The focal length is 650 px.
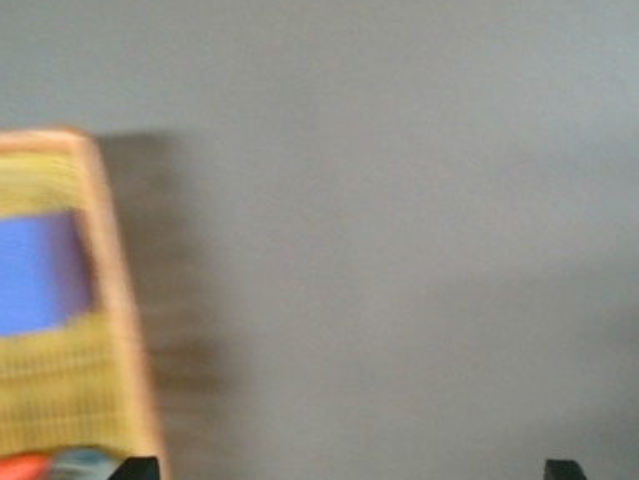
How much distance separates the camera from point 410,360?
41.9 centimetres

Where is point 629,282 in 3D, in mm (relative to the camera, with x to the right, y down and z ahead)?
(203, 28, 404)

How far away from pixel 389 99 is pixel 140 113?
0.500ft

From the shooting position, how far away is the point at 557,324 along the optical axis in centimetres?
41.0

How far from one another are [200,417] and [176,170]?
15.8 cm

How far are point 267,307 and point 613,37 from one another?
10.83 inches

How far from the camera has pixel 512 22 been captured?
0.391 meters

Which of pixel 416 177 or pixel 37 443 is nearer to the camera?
pixel 416 177

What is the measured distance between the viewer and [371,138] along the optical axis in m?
0.404

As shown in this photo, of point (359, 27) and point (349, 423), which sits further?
point (349, 423)

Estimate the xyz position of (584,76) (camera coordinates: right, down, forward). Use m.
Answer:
(0.166, -0.102, 0.392)

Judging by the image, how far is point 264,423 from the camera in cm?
42.7

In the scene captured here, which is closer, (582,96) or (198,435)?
(582,96)

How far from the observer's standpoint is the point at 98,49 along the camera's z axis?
0.408 metres

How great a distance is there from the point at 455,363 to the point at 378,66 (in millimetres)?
195

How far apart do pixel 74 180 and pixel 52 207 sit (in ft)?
0.113

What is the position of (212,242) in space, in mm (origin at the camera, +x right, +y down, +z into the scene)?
(-66, 2, 416)

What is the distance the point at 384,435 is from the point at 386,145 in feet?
0.621

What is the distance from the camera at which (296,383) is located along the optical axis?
42.4 cm

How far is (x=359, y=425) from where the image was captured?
1.395ft

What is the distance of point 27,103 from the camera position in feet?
1.358
